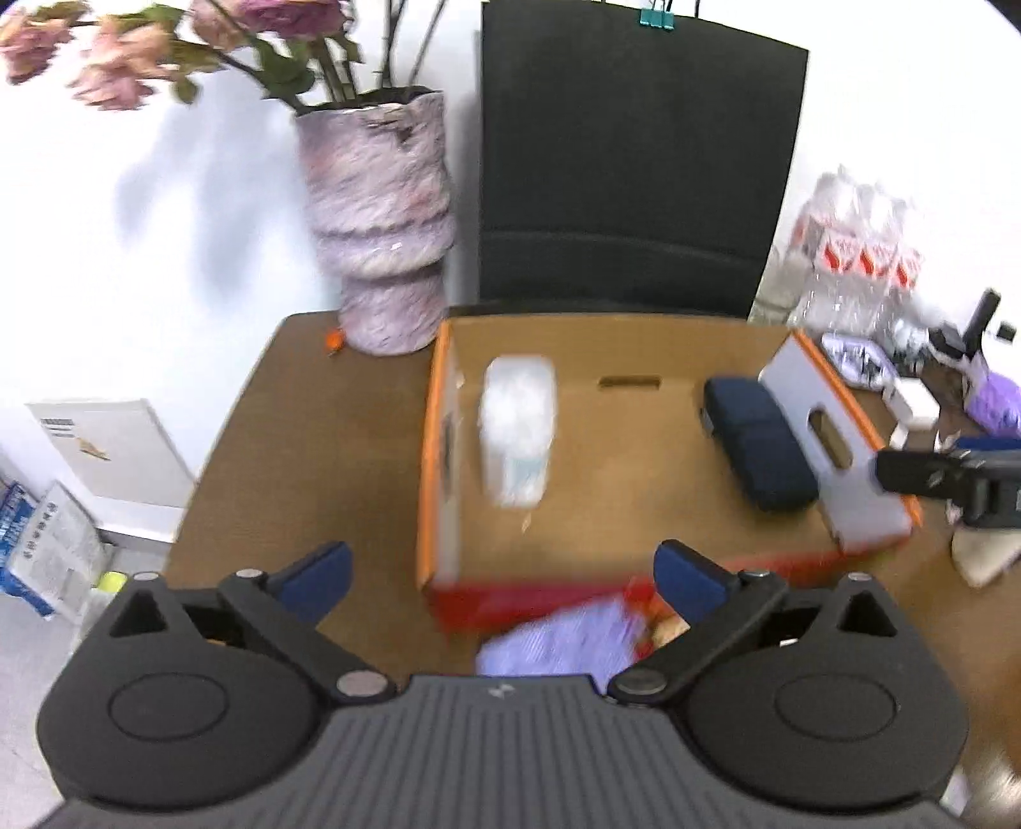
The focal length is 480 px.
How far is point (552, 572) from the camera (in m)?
0.30
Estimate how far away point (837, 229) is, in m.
0.40
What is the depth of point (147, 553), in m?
1.05
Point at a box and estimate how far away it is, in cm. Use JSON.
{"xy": [639, 476], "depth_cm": 35.1}
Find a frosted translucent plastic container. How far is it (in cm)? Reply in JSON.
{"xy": [519, 387], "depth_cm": 29.7}
